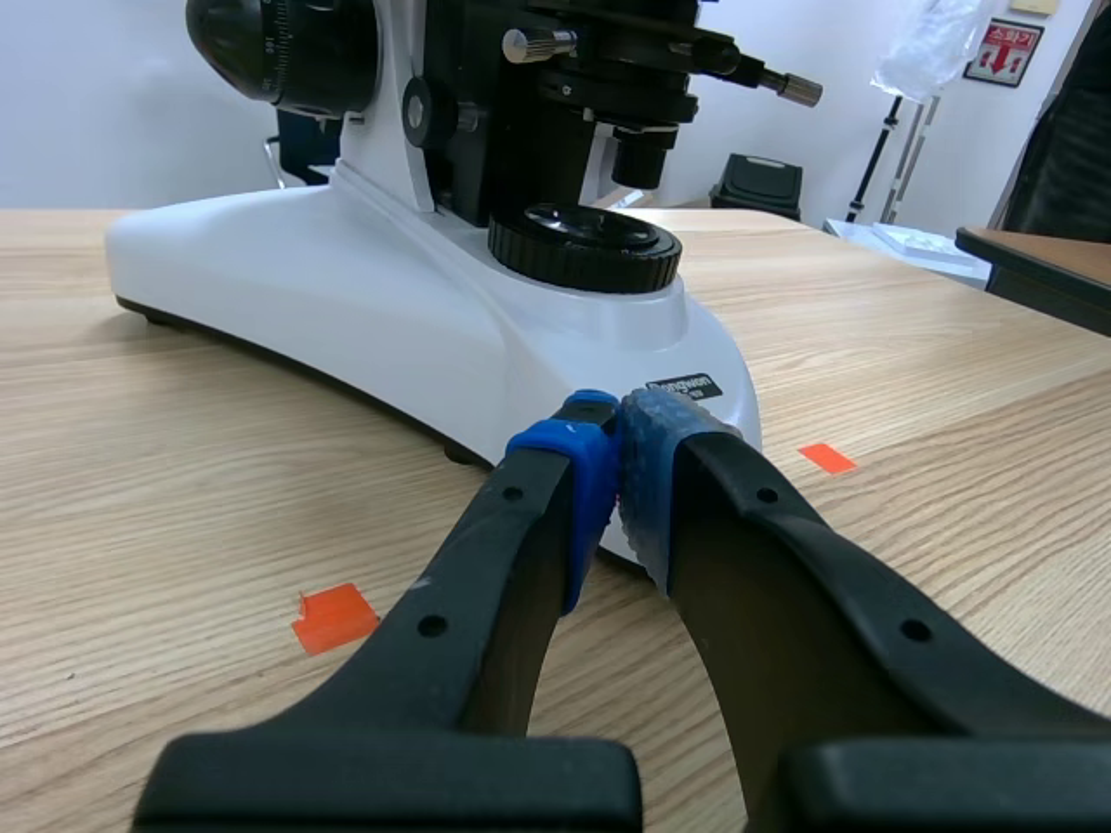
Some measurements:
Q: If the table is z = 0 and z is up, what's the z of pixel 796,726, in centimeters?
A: 7.4
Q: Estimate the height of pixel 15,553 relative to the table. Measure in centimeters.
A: 0.0
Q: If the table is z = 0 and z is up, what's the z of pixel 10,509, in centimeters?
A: 0.0
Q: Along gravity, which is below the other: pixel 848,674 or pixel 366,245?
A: pixel 366,245
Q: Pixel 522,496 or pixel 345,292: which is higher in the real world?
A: pixel 522,496
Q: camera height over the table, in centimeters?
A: 13.9
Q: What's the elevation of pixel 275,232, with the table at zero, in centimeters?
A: 5.6
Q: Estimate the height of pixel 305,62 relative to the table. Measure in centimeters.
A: 11.7
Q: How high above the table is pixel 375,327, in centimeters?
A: 4.3
